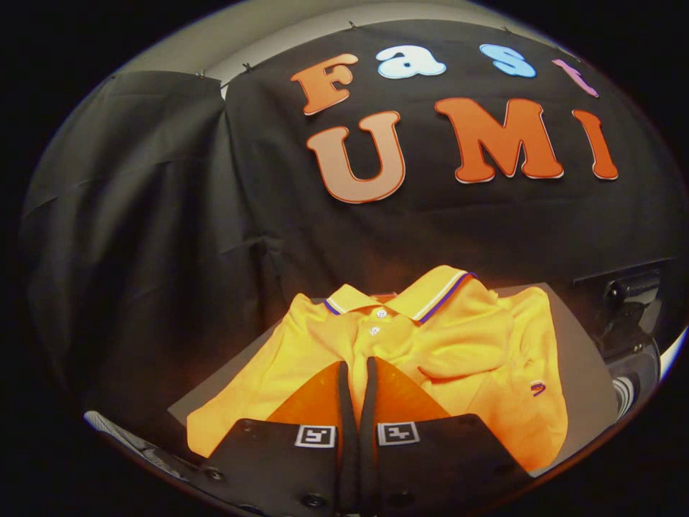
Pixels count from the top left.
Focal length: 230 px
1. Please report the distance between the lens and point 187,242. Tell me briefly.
Somewhere near 70.5 cm.
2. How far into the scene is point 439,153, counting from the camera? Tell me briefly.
Roughly 61.4 cm.
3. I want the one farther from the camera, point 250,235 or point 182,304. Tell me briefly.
Point 250,235, by depth.
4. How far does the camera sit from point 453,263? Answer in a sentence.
Its depth is about 69.5 cm.
